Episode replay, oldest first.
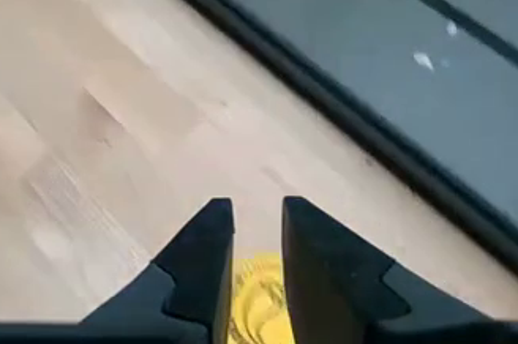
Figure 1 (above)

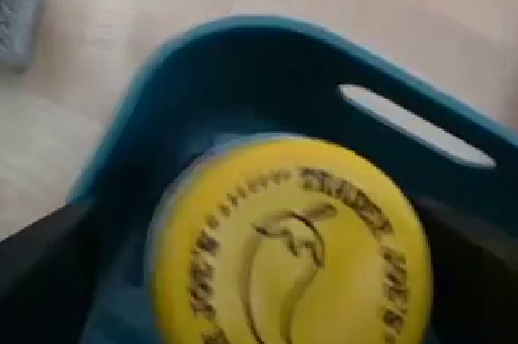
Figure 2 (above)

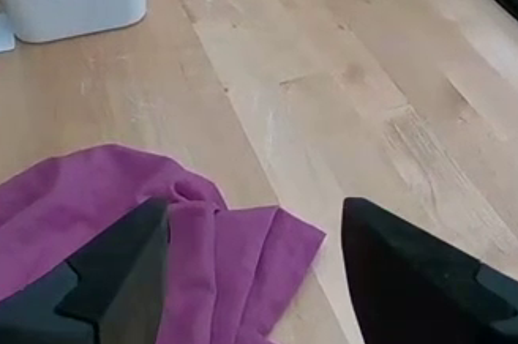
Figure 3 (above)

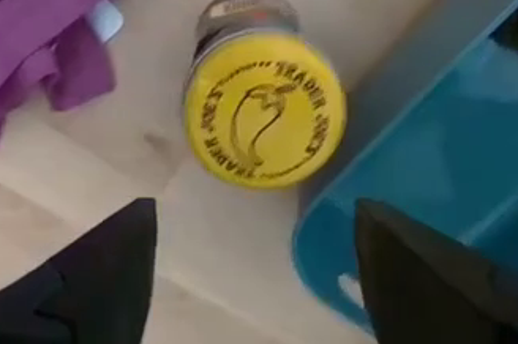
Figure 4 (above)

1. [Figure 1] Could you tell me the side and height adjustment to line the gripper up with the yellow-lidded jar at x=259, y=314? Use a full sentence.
The horizontal and vertical correction to target the yellow-lidded jar at x=259, y=314 is 0.01 meters to the right and 0.08 meters down.
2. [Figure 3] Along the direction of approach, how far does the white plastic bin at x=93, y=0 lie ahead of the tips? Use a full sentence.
The approach-axis offset between the TCP and the white plastic bin at x=93, y=0 is 0.36 meters.
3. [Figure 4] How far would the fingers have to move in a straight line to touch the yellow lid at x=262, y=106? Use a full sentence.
The straight-line distance between the gripper tips and the yellow lid at x=262, y=106 is 0.05 meters.
